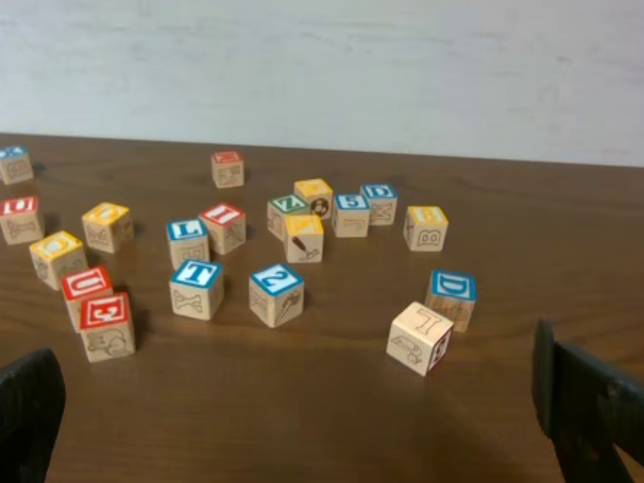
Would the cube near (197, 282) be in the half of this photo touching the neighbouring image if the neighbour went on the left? Yes
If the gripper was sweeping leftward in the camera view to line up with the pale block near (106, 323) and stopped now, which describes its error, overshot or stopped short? Stopped short
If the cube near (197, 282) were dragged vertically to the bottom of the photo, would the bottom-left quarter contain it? Yes
